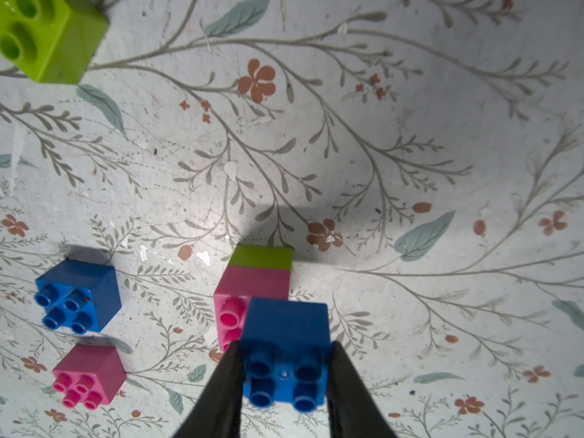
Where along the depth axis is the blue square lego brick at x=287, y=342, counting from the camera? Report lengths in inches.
~3.3 inches
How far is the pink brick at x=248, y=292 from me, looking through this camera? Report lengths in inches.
~4.3 inches
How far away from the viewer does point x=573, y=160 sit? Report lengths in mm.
~109 millimetres
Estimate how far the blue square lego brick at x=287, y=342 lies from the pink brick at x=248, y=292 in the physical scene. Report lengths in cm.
~3.1 centimetres
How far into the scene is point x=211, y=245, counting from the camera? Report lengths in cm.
~13.9 centimetres
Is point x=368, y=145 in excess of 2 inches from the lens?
Yes
